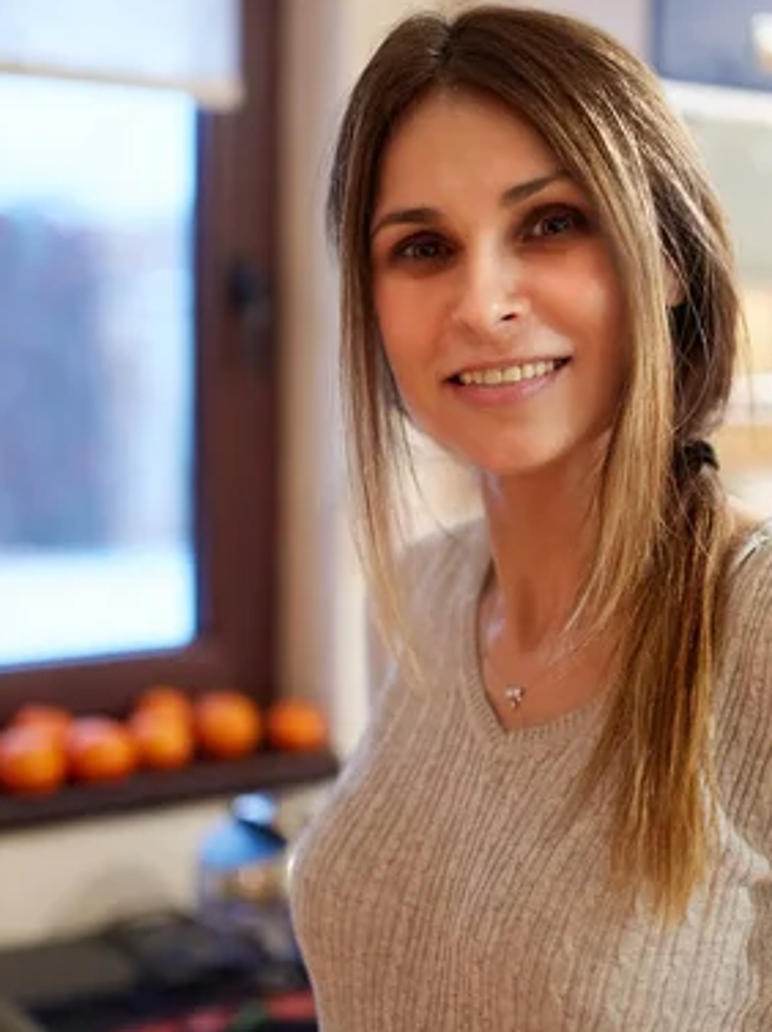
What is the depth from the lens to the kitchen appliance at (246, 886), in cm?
190.3
